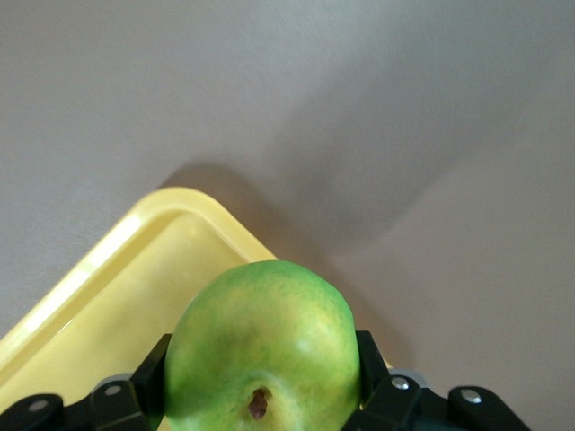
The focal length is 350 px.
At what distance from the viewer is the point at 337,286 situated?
0.886 ft

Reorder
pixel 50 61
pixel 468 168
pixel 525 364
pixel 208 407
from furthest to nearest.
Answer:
pixel 525 364 → pixel 468 168 → pixel 50 61 → pixel 208 407

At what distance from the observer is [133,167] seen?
0.23m

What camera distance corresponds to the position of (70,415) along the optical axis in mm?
103

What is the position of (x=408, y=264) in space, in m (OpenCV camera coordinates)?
(0.092, 0.037, 0.269)

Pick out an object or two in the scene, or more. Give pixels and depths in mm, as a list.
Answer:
- round green apple (263,355): 115 mm

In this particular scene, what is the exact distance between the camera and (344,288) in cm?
27.1

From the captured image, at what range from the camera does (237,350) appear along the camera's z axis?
11.5 cm

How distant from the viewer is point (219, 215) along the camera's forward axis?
8.44 inches

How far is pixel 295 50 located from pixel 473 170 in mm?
151

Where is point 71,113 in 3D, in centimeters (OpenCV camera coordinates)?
(-13.8, -6.6, 21.8)

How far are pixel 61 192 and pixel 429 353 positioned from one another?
1.020 feet

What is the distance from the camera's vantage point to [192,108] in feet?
0.73

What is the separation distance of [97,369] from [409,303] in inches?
9.99

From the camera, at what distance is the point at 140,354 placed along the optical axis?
0.891 feet

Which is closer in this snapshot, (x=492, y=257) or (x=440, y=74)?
(x=440, y=74)

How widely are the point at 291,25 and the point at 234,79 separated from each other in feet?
0.16

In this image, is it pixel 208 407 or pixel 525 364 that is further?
pixel 525 364
